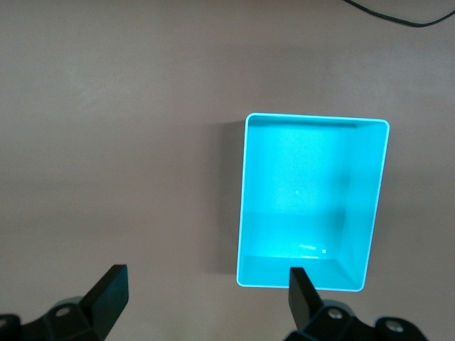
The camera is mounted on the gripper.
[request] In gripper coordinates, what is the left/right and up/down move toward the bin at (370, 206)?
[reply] right: 10.7 inches; down: 1.7 inches
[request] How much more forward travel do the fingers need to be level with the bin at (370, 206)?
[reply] about 13.1 inches
